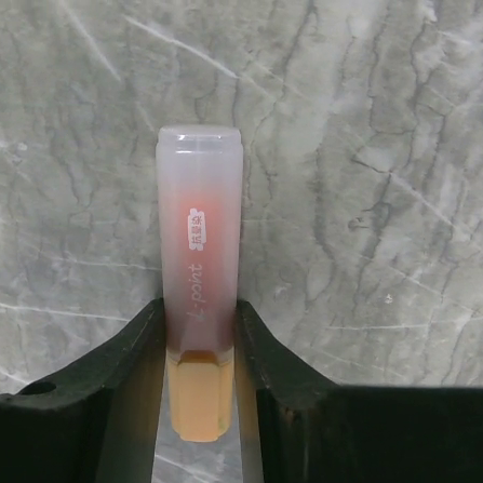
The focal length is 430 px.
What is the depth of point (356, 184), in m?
0.126
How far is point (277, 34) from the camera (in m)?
0.107
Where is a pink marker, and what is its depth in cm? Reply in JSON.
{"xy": [198, 157], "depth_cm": 11.2}
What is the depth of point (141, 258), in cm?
14.1
